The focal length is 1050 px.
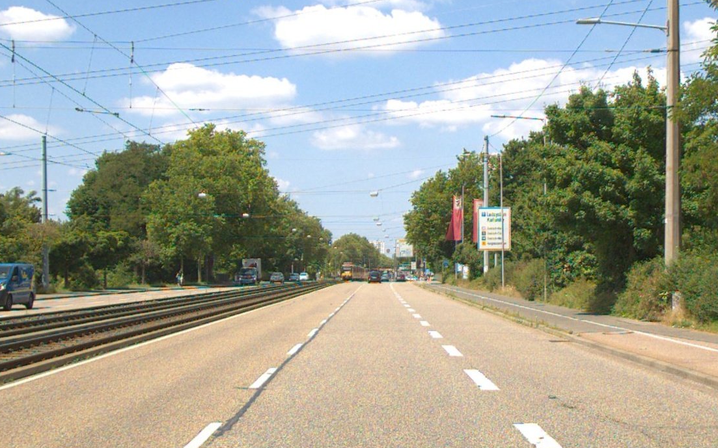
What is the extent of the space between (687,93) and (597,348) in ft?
30.1

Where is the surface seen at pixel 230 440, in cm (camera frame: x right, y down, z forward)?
(-118, 190, 966)

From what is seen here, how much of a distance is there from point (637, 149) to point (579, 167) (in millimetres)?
2091

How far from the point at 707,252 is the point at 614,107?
8.94 metres

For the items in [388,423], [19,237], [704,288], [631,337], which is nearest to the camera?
[388,423]

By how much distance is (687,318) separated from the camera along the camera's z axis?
26410mm

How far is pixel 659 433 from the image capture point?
9896mm

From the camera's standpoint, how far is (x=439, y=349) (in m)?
20.8

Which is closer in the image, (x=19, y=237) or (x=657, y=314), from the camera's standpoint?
(x=657, y=314)

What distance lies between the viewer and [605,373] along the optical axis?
16105 mm

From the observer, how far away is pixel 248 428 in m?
10.3

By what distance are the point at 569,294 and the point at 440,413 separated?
33.0 meters

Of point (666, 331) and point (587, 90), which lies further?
point (587, 90)

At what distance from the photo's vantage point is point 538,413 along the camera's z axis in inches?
443

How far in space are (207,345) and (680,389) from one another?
35.3 feet

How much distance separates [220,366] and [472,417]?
6.99m

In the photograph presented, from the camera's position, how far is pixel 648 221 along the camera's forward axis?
33403 mm

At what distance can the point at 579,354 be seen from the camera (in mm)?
19828

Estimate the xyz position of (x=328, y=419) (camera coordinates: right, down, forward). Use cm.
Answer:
(-32, 194, 1093)

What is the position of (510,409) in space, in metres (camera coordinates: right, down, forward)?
(1.69, 1.98, 11.63)

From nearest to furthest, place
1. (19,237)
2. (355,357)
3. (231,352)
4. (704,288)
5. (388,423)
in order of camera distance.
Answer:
(388,423) → (355,357) → (231,352) → (704,288) → (19,237)

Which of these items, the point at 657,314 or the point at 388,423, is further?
the point at 657,314

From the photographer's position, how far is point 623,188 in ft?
114
